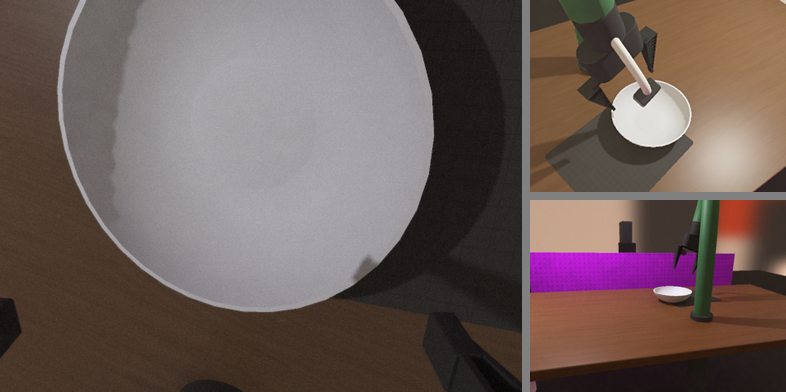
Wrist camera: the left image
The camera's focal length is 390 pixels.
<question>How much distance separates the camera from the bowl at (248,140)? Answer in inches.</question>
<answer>approximately 9.4in</answer>
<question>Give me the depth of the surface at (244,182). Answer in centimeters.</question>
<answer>approximately 24.8cm</answer>
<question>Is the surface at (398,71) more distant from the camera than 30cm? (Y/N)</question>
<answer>N</answer>
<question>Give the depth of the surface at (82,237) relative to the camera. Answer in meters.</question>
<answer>approximately 0.314m</answer>
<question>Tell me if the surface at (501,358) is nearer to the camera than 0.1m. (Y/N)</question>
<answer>N</answer>
